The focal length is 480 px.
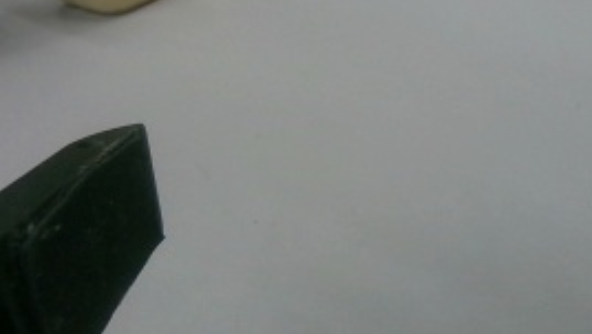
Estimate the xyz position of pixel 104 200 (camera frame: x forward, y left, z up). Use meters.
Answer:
(0.077, 0.028, -0.005)

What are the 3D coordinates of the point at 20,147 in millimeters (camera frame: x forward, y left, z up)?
(270, 141, 11)

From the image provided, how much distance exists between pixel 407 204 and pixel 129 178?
135 millimetres

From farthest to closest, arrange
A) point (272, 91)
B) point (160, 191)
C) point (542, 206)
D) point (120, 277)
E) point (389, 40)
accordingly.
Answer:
point (389, 40)
point (272, 91)
point (160, 191)
point (542, 206)
point (120, 277)

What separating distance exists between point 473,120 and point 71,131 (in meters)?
0.21

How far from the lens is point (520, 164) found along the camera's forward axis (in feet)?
0.67

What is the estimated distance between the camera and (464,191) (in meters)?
0.20

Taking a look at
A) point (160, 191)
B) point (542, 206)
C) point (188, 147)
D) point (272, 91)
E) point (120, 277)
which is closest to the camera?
point (120, 277)

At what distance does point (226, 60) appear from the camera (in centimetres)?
31.6

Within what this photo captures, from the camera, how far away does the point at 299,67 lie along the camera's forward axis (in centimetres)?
29.8

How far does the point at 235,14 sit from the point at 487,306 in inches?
11.62

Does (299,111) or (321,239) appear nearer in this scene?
(321,239)

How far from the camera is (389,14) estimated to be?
341 mm

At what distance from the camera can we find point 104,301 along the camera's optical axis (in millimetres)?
77

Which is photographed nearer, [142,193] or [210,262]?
[142,193]

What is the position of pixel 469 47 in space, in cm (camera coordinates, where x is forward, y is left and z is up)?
(29.0, -11.0, 7.6)

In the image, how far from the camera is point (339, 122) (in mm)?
247

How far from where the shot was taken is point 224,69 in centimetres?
30.8

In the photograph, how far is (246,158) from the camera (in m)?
0.24

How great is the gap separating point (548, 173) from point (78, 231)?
0.19 m

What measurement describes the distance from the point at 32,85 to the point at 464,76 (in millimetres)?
267

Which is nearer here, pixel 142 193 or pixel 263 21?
pixel 142 193

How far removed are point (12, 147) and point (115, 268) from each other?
22.6cm
